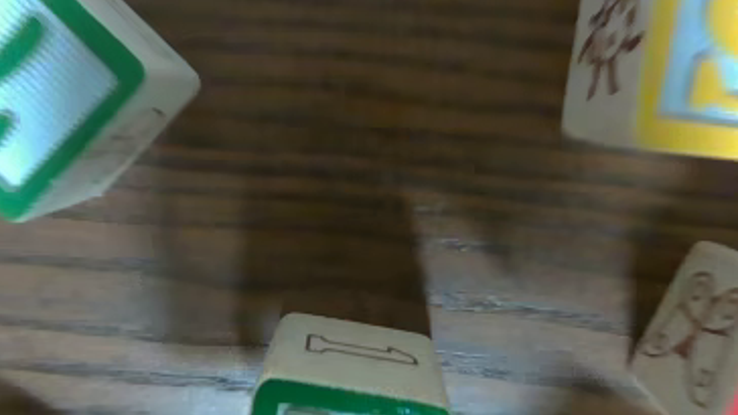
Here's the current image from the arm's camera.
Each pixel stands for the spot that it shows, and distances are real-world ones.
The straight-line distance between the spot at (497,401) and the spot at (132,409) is 2.8 inches.
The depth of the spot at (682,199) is 4.8 inches.
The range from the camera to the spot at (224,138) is 4.7 inches.
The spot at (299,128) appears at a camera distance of 4.7 inches.
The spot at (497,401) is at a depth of 5.0 inches.
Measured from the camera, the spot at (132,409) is 5.0 inches away.
